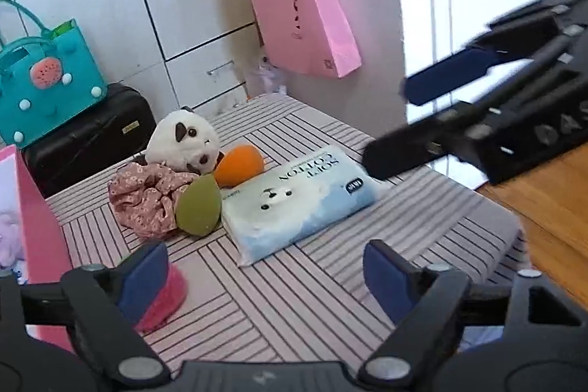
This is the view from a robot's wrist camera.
> Would it be a mistake to describe the tissue pack as being to the left of the green sponge seen at (198, 207) in this photo?
yes
> If the white panda plush and the tissue pack were packed in a box in reverse order from how the photo shows them, which side would the white panda plush be on, left or right?
right
> To bring the floral scrunchie to the middle of the view, should the image content be dragged right or left?
right
> Splitting the image down the middle and listing items per half, on which half's list, left or right, does the floral scrunchie appear?
left
